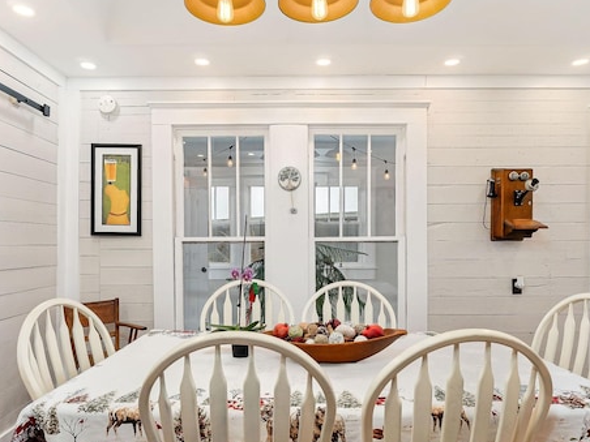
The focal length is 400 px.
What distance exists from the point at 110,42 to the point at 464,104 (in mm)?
2392

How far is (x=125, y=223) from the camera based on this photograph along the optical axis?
2884mm

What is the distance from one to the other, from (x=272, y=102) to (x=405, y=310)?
5.86 ft

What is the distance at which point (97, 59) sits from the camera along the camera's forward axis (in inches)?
103

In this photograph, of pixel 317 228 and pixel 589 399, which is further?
pixel 317 228

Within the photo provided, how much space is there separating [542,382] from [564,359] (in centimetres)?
92

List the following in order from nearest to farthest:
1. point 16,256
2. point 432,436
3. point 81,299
point 432,436 < point 16,256 < point 81,299

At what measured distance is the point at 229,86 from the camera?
293 centimetres

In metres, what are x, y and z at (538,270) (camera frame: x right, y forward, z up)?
(1.76, 2.92, -0.36)

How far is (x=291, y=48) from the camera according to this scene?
252 centimetres

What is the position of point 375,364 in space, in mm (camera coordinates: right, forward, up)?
(313, 1556, -564)

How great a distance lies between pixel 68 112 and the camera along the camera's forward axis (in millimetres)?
2878

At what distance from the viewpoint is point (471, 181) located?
9.67ft

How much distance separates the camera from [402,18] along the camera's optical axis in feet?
5.09

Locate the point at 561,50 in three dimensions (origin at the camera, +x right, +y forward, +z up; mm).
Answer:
(1671, 2603, 1066)

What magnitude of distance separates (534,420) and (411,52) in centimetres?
222

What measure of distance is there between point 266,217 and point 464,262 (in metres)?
1.47

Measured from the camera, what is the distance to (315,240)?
2984 millimetres

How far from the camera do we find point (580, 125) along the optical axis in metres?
2.98

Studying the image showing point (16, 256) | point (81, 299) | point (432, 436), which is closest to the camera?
point (432, 436)

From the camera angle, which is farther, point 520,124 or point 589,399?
point 520,124

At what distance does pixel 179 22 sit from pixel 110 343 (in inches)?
71.1

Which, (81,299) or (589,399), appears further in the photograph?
(81,299)
